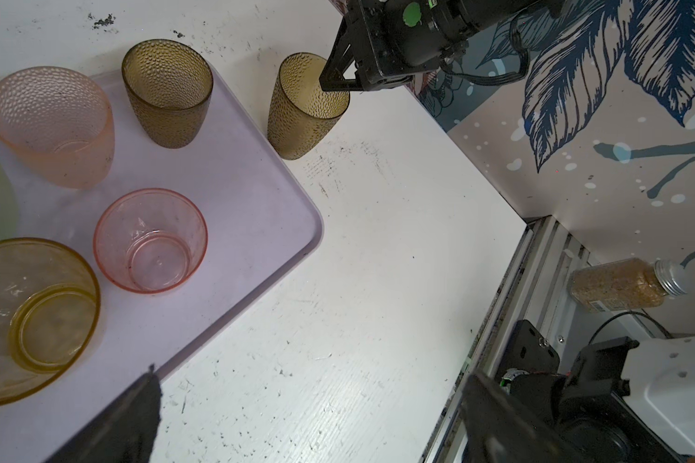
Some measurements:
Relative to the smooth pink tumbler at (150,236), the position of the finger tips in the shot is lower.
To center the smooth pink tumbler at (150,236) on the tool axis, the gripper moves 14.4 cm to the left and 6.3 cm down.
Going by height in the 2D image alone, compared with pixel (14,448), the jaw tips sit higher.
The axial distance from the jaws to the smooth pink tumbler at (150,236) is 18.5 cm.
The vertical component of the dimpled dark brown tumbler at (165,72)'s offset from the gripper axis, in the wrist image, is 6.0 cm up.
